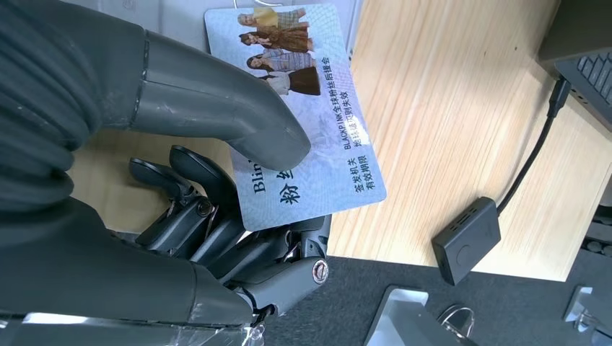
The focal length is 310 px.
Estimate the distance between the camera and the spot at (199, 15).

16.7 cm

